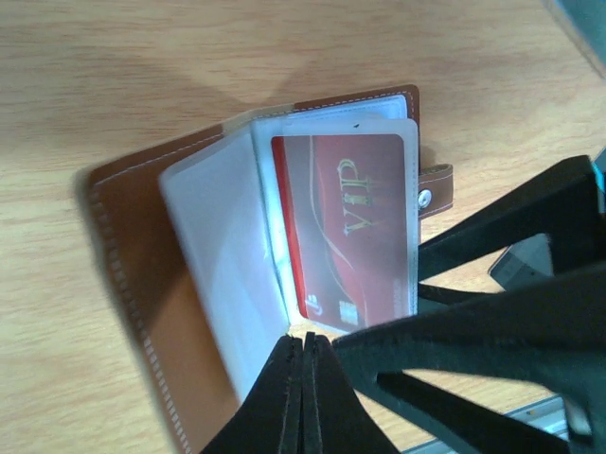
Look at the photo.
nearer of the red VIP card at pixel 355,227 and the holder at pixel 133,255 = holder
pixel 451,123 distance from lens (m) = 0.178
farther of pixel 598,238 and pixel 378,323 = pixel 378,323
pixel 43,115 depth (m) = 0.126
